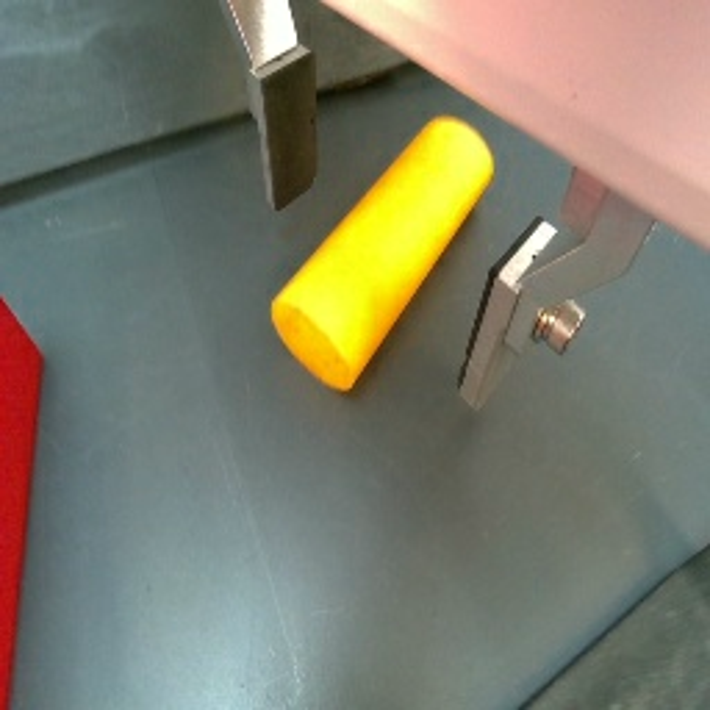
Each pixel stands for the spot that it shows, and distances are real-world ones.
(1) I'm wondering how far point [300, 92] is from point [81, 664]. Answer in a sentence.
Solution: The straight-line distance between point [81, 664] and point [300, 92] is 14 centimeters.
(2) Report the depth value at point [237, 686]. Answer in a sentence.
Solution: Point [237, 686] has a depth from the camera of 11 centimeters.
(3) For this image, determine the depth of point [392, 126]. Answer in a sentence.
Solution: The camera sees point [392, 126] at a depth of 22 centimeters.
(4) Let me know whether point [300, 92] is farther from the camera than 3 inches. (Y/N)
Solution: Y
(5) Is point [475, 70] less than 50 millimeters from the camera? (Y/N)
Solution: N
